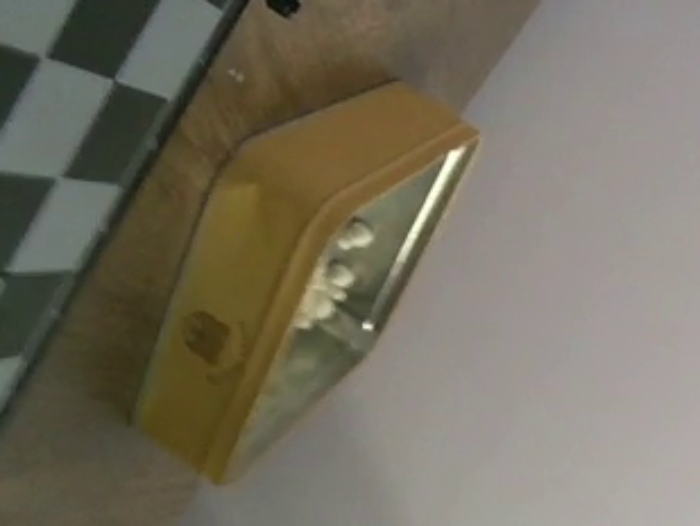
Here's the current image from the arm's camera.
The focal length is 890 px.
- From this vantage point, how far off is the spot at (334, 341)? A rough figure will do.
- approximately 59 centimeters
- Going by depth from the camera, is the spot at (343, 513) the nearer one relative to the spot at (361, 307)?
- nope
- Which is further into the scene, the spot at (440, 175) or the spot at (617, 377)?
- the spot at (617, 377)
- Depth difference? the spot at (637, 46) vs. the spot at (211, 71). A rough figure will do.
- approximately 40 centimeters
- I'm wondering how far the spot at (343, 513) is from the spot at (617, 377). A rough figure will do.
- approximately 24 centimeters
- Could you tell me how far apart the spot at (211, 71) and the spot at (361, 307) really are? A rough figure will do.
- approximately 29 centimeters
